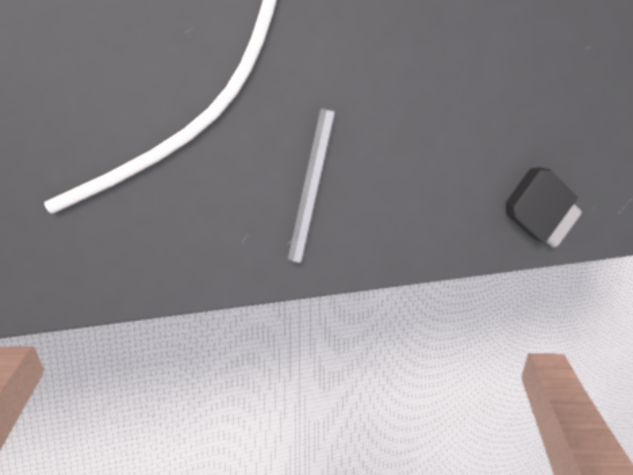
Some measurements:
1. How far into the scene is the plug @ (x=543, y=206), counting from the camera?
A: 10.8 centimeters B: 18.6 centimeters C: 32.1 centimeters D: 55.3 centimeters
C
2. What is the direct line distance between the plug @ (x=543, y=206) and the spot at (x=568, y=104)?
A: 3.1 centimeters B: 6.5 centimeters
B
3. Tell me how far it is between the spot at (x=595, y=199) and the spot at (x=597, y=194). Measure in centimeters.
0.4 centimeters.
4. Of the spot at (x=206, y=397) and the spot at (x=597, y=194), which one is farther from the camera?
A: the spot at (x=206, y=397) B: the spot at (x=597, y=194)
A
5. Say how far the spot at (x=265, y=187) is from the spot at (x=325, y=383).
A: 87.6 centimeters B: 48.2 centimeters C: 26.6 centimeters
A
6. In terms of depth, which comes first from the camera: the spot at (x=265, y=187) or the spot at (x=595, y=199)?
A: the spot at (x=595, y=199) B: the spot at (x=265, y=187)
B
